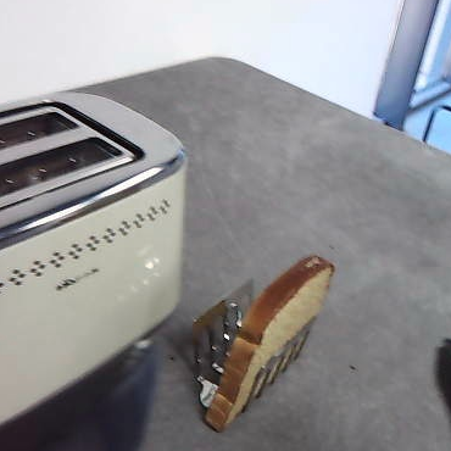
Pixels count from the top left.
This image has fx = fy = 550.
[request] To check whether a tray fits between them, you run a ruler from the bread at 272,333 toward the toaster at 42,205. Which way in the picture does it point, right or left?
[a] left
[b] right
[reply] [a]
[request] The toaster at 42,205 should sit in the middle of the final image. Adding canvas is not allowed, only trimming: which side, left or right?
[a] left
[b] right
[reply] [b]
